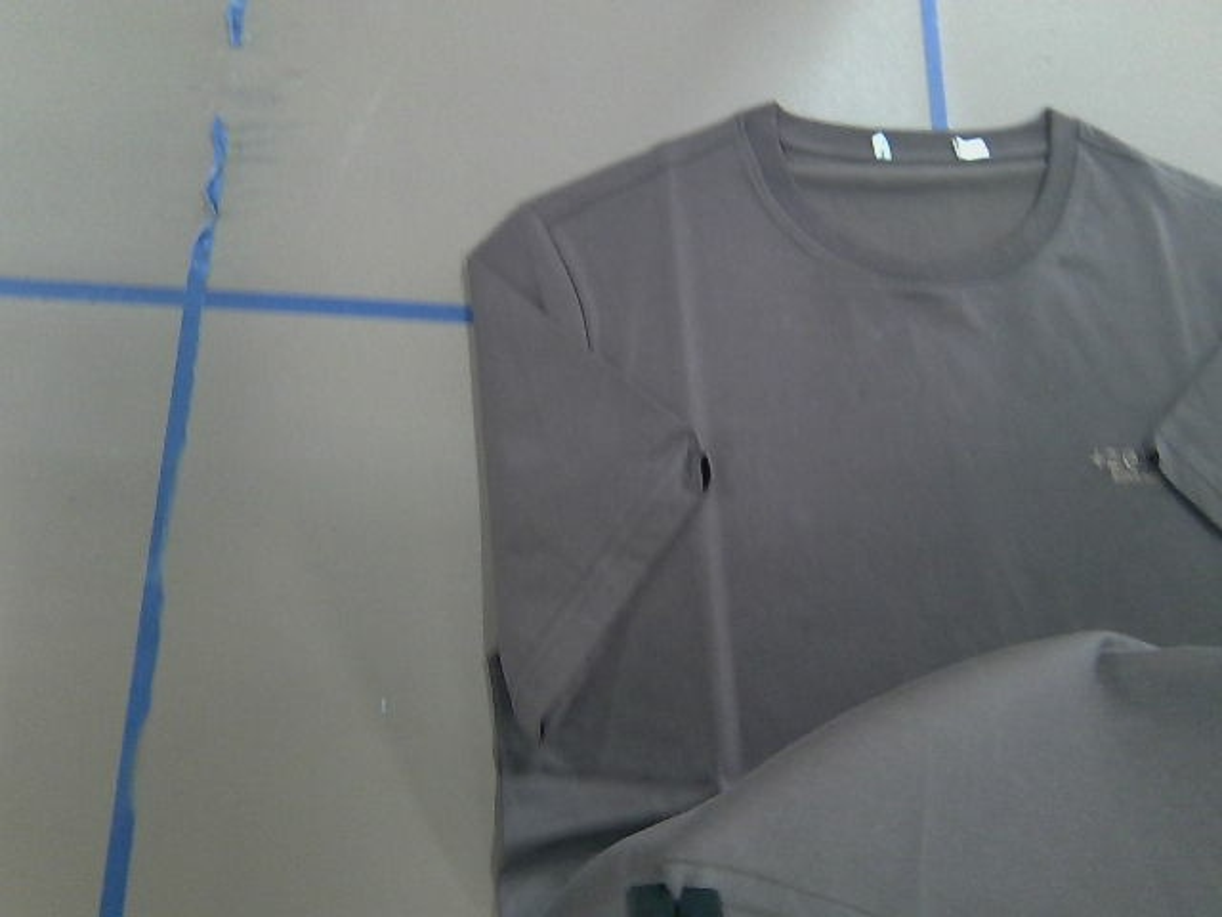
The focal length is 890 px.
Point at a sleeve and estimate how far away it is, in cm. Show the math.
Position in the image: (592, 469)
Opposite edges: (483, 479), (700, 464)
Size in the image = √((700 - 483)² + (479 - 464)²) = 218 px
True size ≈ 10.8 cm
Depth = focal length × true size / size in the image = 890 × 10.8 / 218 = 44.1 cm
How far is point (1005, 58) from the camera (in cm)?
53.1
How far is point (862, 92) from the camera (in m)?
0.514
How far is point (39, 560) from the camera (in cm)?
40.6
